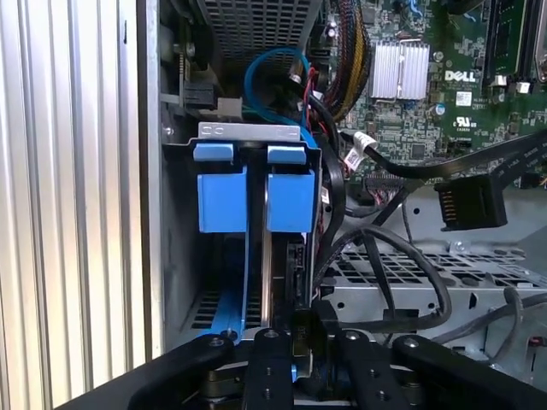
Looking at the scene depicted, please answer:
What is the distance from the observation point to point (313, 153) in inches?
5.88

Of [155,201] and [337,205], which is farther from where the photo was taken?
[337,205]

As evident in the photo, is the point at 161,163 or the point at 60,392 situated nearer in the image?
the point at 161,163

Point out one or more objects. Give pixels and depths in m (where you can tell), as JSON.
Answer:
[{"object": "disk", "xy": [291, 200], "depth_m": 0.149}, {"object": "small black connector", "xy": [302, 317], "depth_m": 0.153}, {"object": "looping black cable", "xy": [440, 294]}]

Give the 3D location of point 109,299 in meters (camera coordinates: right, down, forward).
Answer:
(-0.152, 0.084, 0.311)

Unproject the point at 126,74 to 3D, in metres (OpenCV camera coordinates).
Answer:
(-0.126, -0.115, 0.286)

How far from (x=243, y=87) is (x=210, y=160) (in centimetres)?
8.8

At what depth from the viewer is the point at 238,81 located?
8.55 inches

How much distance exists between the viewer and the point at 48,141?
0.946ft

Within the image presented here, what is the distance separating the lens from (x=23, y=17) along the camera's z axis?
0.275m

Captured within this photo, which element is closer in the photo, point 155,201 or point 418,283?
point 155,201

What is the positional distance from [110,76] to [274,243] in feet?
0.751

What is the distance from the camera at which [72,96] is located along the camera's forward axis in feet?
0.936

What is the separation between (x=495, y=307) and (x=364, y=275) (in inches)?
3.34

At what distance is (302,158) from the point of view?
0.145m

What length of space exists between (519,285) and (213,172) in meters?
0.219

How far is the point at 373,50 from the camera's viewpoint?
269 mm

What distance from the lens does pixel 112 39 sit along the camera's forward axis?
0.282m
